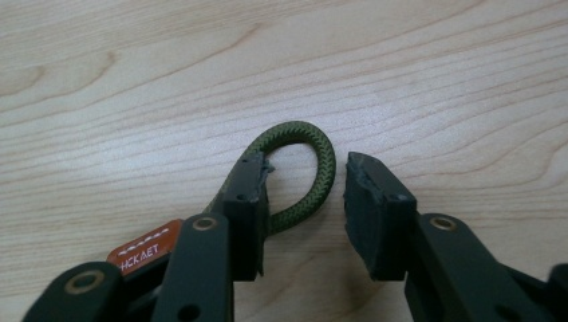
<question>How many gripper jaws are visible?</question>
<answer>Two gripper jaws are visible.</answer>
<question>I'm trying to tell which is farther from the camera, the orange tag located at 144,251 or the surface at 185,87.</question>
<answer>surface at 185,87</answer>
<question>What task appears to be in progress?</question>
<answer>The gripper appears to be positioning itself to grasp the object on the surface.</answer>
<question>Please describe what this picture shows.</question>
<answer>The black jaws of a gripper are positioned over a looped green cord with a reddish-brown label, which lies on a light wood-grain surface.</answer>
